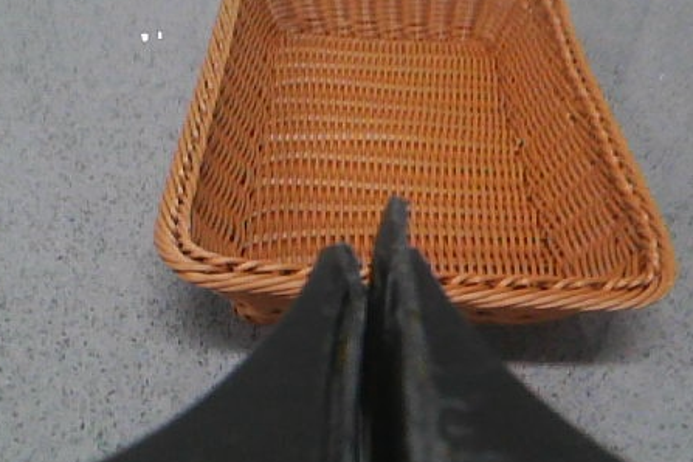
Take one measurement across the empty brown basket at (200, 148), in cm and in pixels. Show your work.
Physical size ≈ 24.5 cm
Opposite edges: (180, 137), (622, 137)
Apparent size = 622 − 180 = 442 px
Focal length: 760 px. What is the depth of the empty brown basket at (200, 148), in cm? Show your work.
Distance from the camera = focal length × physical size ÷ apparent size = 760 × 24.5 ÷ 442 = 42.1 cm
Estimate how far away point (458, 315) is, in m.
0.089
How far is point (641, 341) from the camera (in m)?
0.402
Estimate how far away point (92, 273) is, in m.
0.405
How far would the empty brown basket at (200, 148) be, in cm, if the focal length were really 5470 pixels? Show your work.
Distance from the camera = focal length × physical size ÷ apparent size = 5470 × 24.5 ÷ 442 = 303.2 cm
